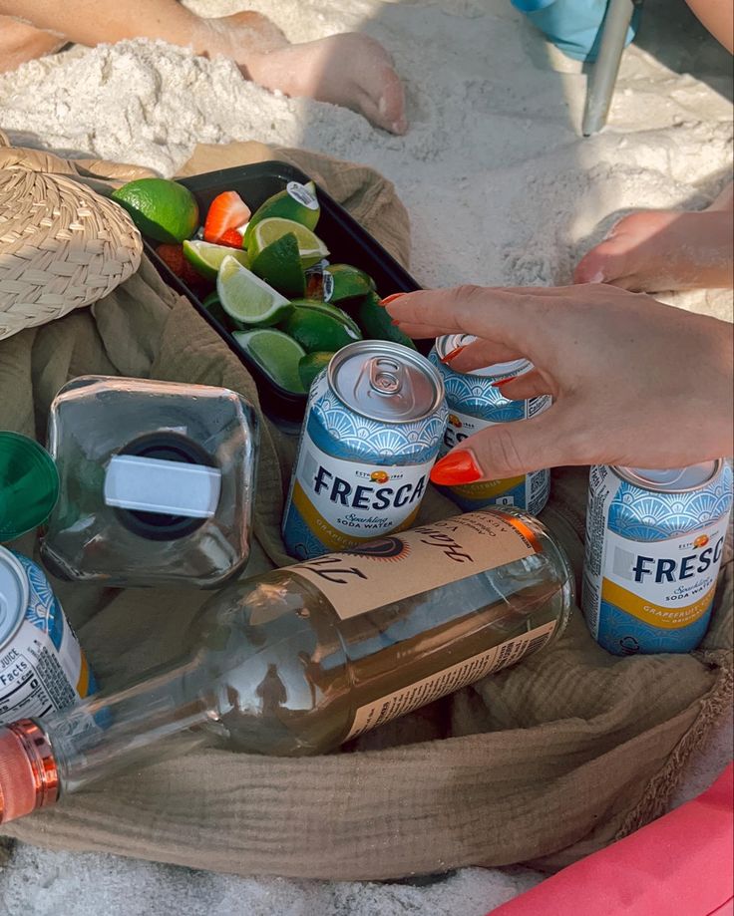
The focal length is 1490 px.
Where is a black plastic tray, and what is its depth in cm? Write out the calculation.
Location: (326, 229)
Opposite edges: (256, 163), (304, 411)
Apparent size = sqrt((304 - 256)^2 + (411 - 163)^2) = 253 px
Physical size: about 16.5 cm
Depth = focal length * physical size / apparent size = 1490 * 16.5 / 253 = 97.2 cm
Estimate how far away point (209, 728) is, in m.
0.713
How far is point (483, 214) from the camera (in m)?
1.094
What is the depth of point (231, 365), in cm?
84.4
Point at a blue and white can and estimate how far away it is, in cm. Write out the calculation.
Location: (364, 448)
Opposite edges: (318, 555), (406, 348)
Apparent size = sqrt((406 - 318)^2 + (555 - 348)^2) = 225 px
Physical size: about 11.6 cm
Depth = focal length * physical size / apparent size = 1490 * 11.6 / 225 = 76.8 cm
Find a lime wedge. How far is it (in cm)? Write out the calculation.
Location: (282, 228)
Opposite edges: (252, 231), (328, 249)
Apparent size = sqrt((328 - 252)^2 + (249 - 231)^2) = 78 px
Physical size: about 4.9 cm
Depth = focal length * physical size / apparent size = 1490 * 4.9 / 78 = 93.6 cm
